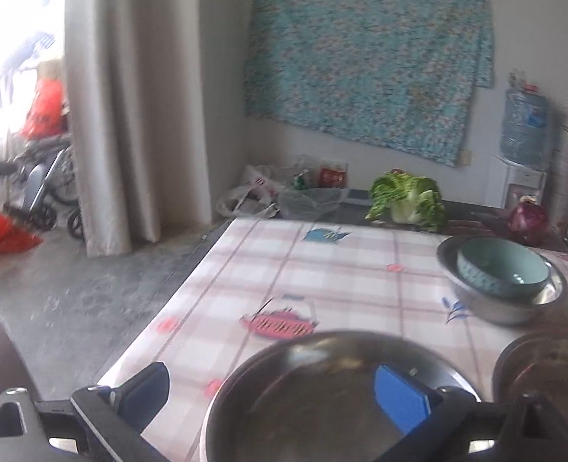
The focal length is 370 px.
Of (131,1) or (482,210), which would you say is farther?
(131,1)

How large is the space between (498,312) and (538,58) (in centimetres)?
205.3

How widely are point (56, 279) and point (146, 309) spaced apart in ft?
1.749

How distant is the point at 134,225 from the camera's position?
1.602 m

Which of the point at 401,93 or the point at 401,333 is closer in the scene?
the point at 401,333

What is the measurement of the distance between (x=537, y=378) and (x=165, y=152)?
170.9 centimetres

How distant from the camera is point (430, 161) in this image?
2.021 metres

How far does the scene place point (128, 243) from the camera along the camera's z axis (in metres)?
1.531

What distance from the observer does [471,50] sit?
170.6cm

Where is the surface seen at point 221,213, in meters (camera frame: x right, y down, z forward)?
(-0.314, -0.093, 1.857)

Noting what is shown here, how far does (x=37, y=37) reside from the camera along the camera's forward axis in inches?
62.50

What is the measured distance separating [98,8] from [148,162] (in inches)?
28.00

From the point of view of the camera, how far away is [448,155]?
1963mm

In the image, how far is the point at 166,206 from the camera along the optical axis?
180.2 centimetres

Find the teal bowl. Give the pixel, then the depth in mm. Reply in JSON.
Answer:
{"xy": [502, 267], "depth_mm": 403}

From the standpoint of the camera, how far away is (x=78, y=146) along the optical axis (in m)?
1.314

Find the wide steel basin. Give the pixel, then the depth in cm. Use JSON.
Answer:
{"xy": [512, 305], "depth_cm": 31.3}

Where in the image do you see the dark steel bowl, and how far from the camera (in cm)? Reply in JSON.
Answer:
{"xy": [318, 420], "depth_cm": 24.3}

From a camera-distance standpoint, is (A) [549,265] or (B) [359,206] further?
(B) [359,206]

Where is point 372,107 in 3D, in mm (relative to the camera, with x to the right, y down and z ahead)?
(493, -700, 1967)
